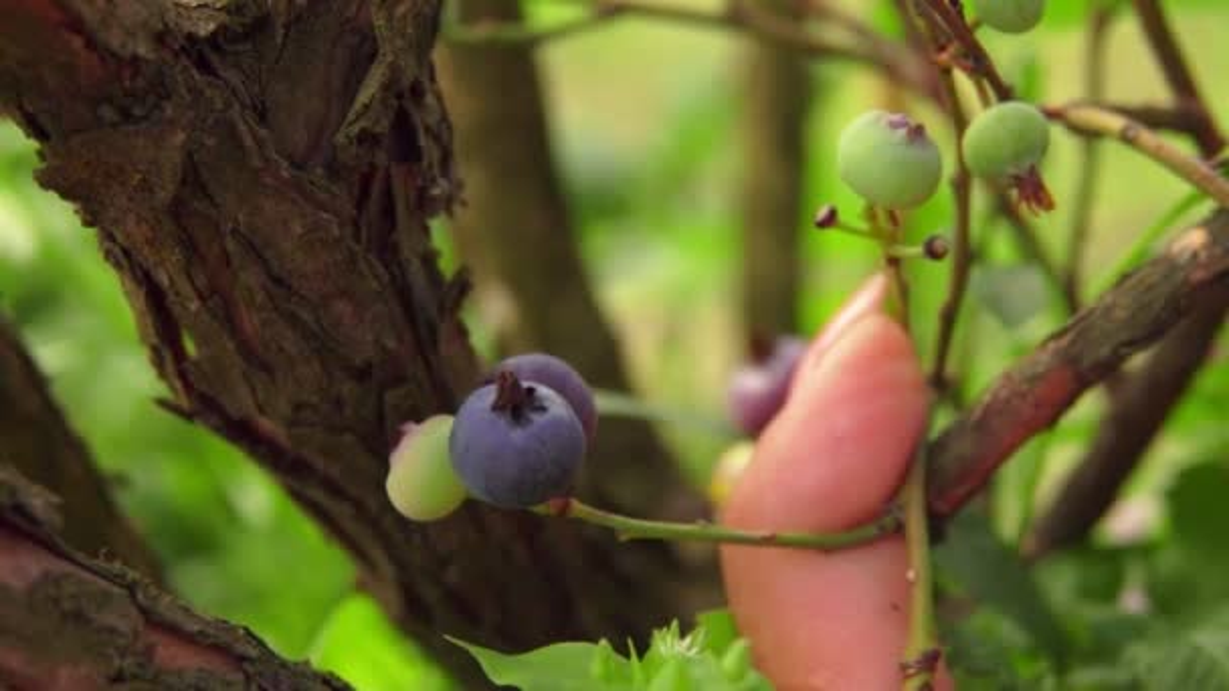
[request] Quick one: depth of the ripe blueberry at (516, 443) (centimeters)? Answer in JSON.
[reply] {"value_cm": 25.2}
[request] Order the surface at (71, 461) and the blueberry cluster at (498, 443) by distance to the camera: which is closest? Answer in JSON.
[reply] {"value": "blueberry cluster at (498, 443)"}
[request] What distance is the surface at (265, 63) from the camera at (centimeters)? Answer in JSON.
[reply] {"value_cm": 25.8}
[request] Tell me the distance from the viewpoint to the berry stem at (720, 532). Report lengths in centimeters. Answer in JSON.
[reply] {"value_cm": 26.5}
[request] distance from camera to the surface at (290, 265) (centimeters)? Answer in JSON.
[reply] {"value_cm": 26.6}
[request] Straight-line distance, the blueberry cluster at (498, 443) to the surface at (364, 91) (centimeters)? Answer in JSON.
[reply] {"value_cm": 4.0}
[request] Depth reading at the surface at (364, 91) (centimeters)? Answer in JSON.
[reply] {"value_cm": 26.0}
[request] Calculate the distance from the ripe blueberry at (516, 443) to the berry stem at (720, 532). Report lengths in centimeters. Answer in JSON.
[reply] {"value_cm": 2.7}
